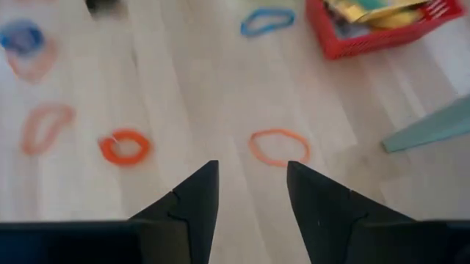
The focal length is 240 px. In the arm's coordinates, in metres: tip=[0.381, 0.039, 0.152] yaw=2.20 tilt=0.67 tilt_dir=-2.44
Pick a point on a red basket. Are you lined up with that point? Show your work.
Red basket: pixel (441, 10)
Where the gripper would land if it went straight down: (251, 192)
Offset right in the picture ≈ 0.227 m
Offset up in the picture ≈ 0.206 m
Picture right, in the arm's axes = (cos(yaw), sin(yaw)) = (cos(2.20), sin(2.20)) = (-0.589, 0.808)
Picture up, in the arm's axes = (-sin(yaw), cos(yaw)) = (-0.808, -0.589)
Move = offset right × picture right + offset up × picture up = 0.227 × (-0.589, 0.808) + 0.206 × (-0.808, -0.589) = (-0.300, 0.062) m
New position = tip + move = (0.381, 0.039) + (-0.300, 0.062) = (0.081, 0.101) m
Distance to move = √((-0.300)² + 0.062²) = 0.306 m
Lined up (within 0.02 m)? 0.306 ≥ 0.02, so no
